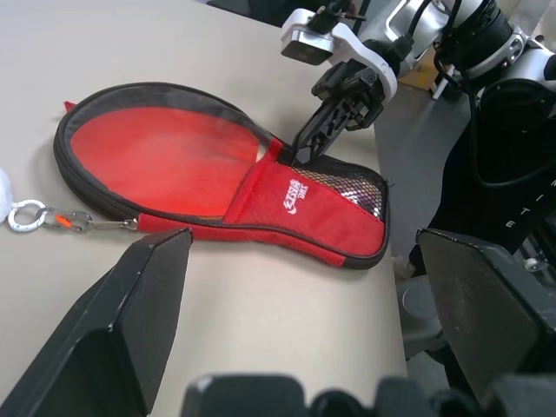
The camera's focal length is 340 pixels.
From where this photo was taken, how far away is the point at <267, 122> (millimetres)? Answer: around 361mm
How far is the point at <473, 324> from where the picture was taken (millimetres)? Answer: around 73mm
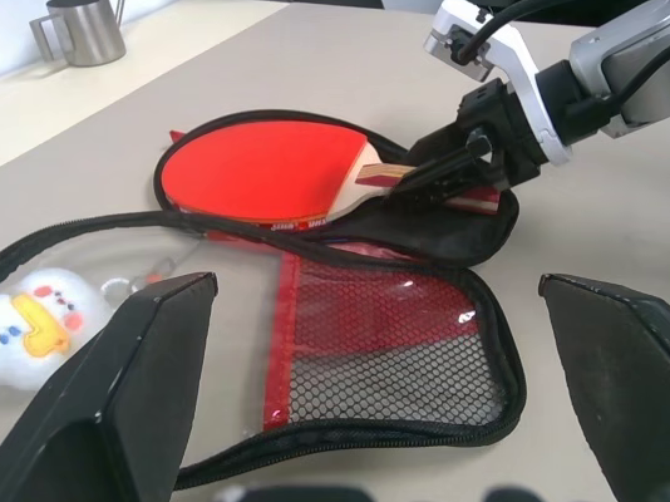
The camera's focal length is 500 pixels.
From where this photo was taken, how far away is the point at <168, 175> (millimetres)? Answer: around 380mm
How far is the point at <108, 283> from where the picture was taken (millimetres)? Answer: around 305mm
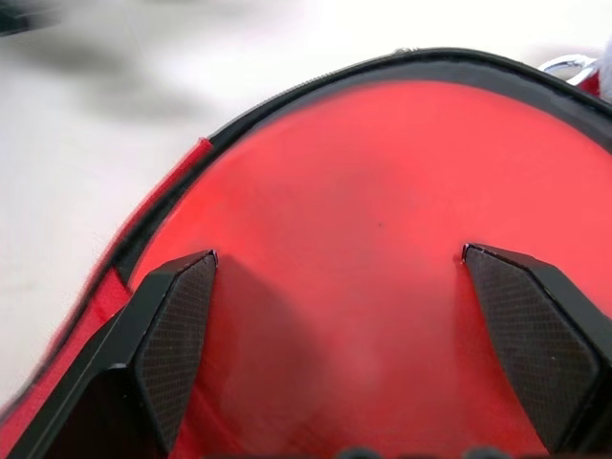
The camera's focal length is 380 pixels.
From where this photo was taken, how far away is the point at <334, 378> (millimetres)? Answer: around 90mm
How far is the point at <284, 157> from where the picture was taken (millimetres)? Answer: around 120mm
